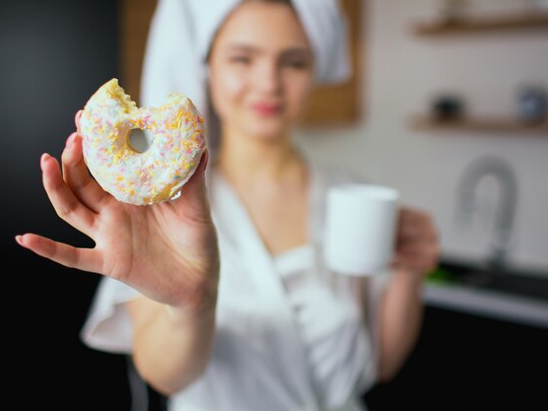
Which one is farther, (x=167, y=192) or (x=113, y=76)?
(x=113, y=76)

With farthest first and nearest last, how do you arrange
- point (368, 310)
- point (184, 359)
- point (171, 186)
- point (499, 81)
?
point (499, 81) → point (368, 310) → point (184, 359) → point (171, 186)

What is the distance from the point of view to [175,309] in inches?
24.6

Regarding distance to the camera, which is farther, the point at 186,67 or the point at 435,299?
the point at 435,299

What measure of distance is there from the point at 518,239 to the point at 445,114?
64cm

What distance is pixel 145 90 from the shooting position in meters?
0.94

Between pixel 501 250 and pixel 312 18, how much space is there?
173 centimetres

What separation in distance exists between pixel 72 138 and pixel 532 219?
2.33 metres

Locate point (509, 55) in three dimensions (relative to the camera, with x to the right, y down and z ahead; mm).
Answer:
(1000, -637, 2381)

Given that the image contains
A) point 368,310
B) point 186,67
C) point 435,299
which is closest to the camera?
point 186,67

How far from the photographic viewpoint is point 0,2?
2289 mm

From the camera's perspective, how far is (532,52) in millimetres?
2330

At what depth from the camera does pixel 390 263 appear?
1.00 m

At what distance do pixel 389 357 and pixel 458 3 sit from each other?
180cm

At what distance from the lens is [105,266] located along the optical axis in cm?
53

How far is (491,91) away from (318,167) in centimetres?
163

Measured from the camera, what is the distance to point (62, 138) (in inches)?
96.6

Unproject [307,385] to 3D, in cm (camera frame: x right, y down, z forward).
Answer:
(5, 29, 91)

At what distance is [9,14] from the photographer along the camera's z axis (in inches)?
90.7

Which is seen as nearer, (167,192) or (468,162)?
(167,192)

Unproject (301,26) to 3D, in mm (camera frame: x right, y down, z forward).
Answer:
(44, -288, 899)

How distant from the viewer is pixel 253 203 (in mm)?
1011

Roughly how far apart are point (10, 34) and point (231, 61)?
5.93ft
